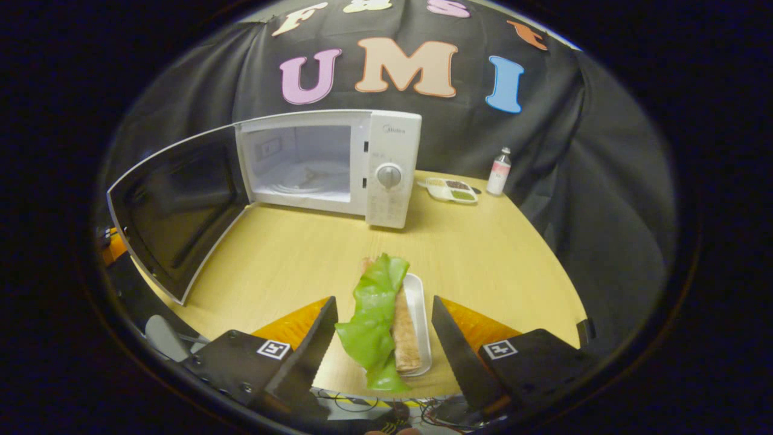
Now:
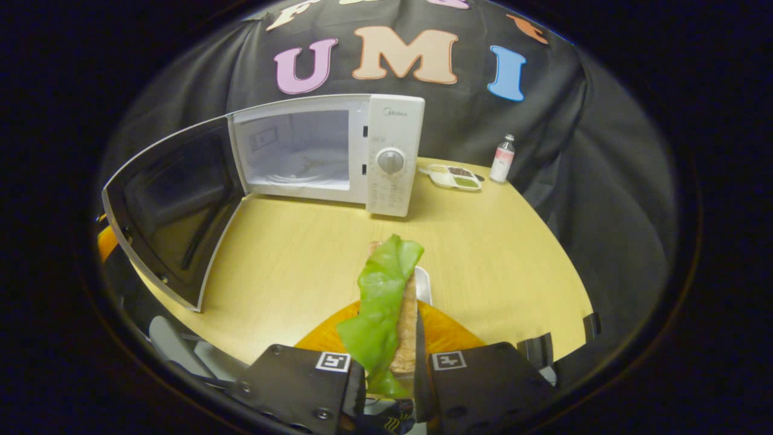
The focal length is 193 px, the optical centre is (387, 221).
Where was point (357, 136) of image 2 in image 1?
[358, 151]
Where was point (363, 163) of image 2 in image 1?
[364, 177]
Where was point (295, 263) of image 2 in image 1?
[296, 269]
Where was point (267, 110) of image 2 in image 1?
[273, 122]
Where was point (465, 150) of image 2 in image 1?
[462, 163]
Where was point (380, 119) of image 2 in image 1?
[380, 136]
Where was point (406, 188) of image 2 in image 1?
[404, 201]
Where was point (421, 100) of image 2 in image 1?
[419, 117]
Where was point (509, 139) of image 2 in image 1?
[506, 152]
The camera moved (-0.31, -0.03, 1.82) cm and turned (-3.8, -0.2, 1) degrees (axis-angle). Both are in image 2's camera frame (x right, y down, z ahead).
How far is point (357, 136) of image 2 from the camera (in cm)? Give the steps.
Same point in image 1: (358, 151)
Lens distortion: too large to triangulate
Depth ≈ 30.9 cm
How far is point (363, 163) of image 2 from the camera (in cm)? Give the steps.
Same point in image 1: (364, 177)
Lens distortion: too large to triangulate
Depth ≈ 34.6 cm
